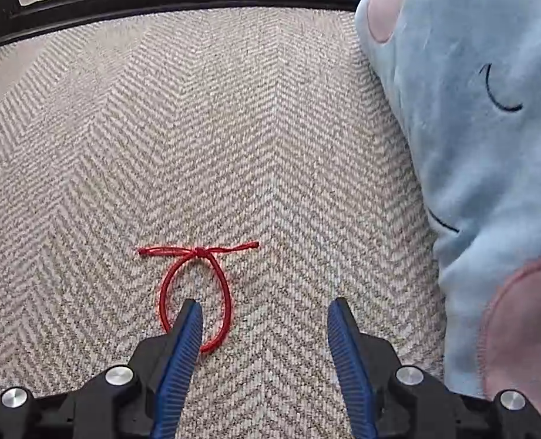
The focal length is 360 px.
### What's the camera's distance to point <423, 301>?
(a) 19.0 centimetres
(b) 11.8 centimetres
a

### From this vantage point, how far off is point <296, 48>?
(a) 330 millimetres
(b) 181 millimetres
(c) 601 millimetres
a

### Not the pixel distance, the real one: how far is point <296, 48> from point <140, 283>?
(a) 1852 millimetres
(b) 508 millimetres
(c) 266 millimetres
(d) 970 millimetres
c

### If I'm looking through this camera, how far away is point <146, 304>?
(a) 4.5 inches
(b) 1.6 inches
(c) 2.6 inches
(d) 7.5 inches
d

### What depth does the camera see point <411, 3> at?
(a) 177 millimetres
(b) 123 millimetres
a

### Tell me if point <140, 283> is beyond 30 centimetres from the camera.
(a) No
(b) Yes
a

